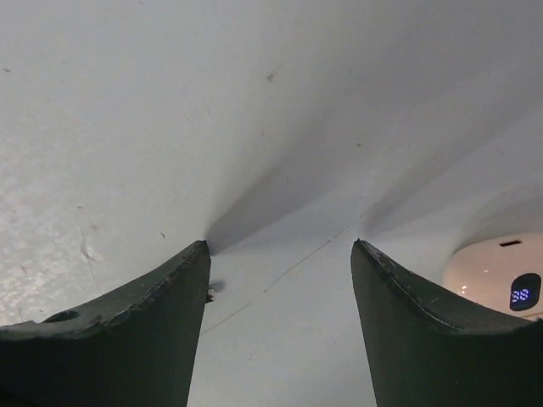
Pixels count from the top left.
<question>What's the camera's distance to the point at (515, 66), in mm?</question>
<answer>125 mm</answer>
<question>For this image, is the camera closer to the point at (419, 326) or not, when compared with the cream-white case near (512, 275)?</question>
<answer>yep</answer>
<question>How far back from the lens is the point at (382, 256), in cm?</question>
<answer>12 cm</answer>
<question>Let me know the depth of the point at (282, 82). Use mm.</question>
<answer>124 mm</answer>
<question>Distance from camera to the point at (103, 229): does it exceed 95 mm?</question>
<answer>yep</answer>
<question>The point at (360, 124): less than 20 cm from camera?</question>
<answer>yep</answer>
